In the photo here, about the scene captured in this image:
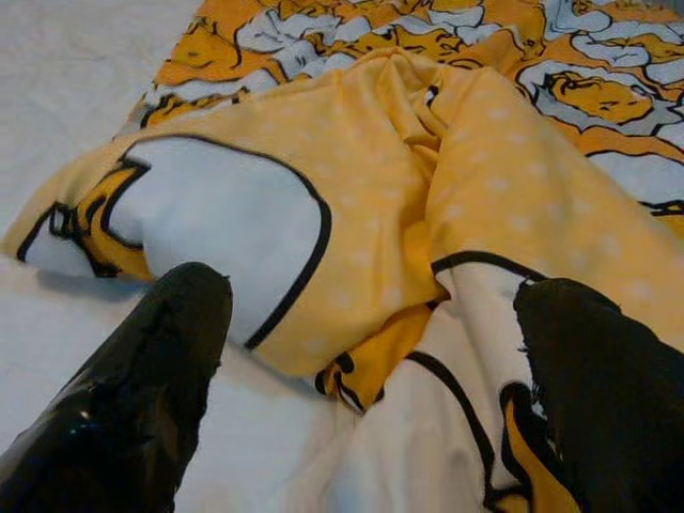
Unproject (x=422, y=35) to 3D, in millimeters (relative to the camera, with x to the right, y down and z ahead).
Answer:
(118, -319, 637)

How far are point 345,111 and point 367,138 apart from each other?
3.6cm

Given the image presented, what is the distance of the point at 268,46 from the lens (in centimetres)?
57.5

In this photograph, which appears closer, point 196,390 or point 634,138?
point 196,390

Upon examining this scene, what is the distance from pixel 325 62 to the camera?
0.520m

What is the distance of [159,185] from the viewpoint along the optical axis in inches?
8.87

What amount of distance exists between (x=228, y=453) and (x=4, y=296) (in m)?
0.179

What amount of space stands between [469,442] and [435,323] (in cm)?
5.3

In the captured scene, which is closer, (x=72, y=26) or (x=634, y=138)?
(x=634, y=138)

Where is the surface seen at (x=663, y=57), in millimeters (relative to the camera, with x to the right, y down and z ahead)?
(454, -276, 613)

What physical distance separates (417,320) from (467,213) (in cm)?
5.8

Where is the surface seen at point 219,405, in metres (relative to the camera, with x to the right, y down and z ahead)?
(-0.064, 0.079, 0.221)

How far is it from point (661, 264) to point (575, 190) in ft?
0.176

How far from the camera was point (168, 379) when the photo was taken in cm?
6.7

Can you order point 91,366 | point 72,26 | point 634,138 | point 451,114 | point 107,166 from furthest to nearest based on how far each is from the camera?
point 72,26 → point 634,138 → point 451,114 → point 107,166 → point 91,366

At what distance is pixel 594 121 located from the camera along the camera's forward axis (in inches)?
17.96

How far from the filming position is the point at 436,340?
185 millimetres

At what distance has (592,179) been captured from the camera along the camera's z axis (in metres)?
0.242

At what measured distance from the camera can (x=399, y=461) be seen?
16.8 centimetres

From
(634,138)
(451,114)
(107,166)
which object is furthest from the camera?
(634,138)

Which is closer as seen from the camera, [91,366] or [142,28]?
[91,366]

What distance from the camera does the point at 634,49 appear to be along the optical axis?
0.640m

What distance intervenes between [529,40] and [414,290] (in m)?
0.575
